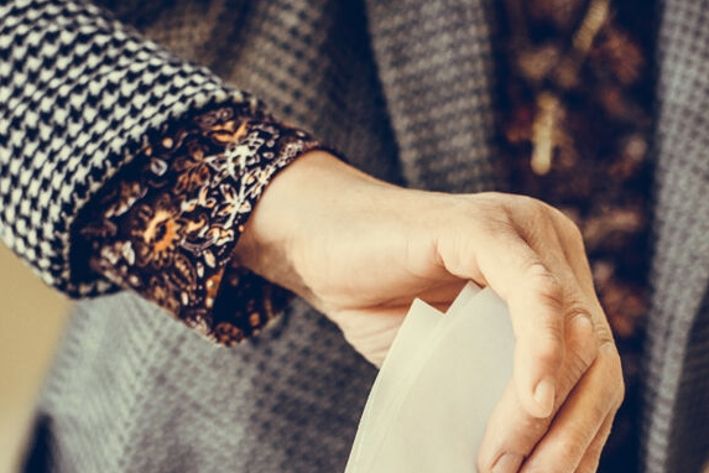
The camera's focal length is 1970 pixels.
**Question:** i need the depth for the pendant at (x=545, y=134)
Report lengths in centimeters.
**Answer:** about 92.4 centimeters

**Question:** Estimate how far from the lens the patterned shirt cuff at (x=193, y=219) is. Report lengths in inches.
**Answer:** about 28.3 inches

